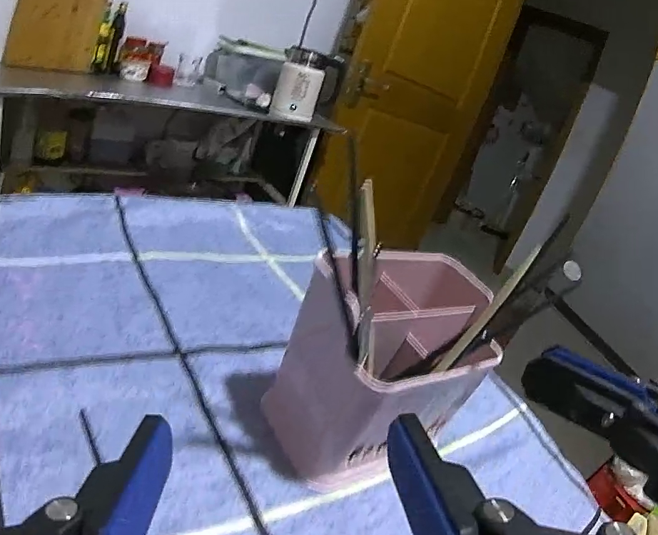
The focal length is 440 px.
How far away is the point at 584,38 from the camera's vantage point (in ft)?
8.258

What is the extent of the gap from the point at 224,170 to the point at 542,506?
1541 mm

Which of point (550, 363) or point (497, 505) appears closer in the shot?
point (497, 505)

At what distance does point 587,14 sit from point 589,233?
243.5cm

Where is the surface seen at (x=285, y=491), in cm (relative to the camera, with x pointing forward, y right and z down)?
(27.3, -2.7, 15.3)

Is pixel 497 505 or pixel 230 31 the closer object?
pixel 497 505

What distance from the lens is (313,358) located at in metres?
0.283

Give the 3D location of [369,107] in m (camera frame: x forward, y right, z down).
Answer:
(1.608, 0.164, -0.614)

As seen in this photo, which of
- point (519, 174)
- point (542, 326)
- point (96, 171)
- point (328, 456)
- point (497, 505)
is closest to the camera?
point (497, 505)

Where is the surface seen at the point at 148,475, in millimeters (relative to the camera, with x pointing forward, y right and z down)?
(87, -41, 48)

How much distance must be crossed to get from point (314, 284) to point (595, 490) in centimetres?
131.3

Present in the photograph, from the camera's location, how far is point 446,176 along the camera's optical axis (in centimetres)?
211.4

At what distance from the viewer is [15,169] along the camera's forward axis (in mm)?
1150

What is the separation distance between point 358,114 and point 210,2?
708mm

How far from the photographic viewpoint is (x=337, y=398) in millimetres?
263

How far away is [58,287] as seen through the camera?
0.355 metres

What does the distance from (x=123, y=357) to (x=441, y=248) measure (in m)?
2.924

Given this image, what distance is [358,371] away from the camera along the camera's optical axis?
24.5 centimetres

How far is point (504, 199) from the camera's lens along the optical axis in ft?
12.885

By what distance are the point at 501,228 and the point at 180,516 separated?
4055 mm

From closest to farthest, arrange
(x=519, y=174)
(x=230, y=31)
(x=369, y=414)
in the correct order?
1. (x=369, y=414)
2. (x=230, y=31)
3. (x=519, y=174)

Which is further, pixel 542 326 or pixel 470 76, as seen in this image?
pixel 470 76

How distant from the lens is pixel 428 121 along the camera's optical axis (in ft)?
6.008
